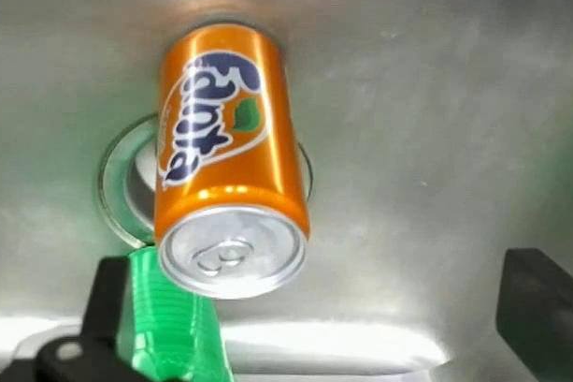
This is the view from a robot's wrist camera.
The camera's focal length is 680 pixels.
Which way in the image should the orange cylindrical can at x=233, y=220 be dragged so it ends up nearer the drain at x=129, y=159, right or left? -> left
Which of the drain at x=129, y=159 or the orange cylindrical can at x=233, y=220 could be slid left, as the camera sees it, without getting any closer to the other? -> the drain
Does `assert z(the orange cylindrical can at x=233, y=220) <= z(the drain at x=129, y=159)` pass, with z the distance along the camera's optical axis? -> yes
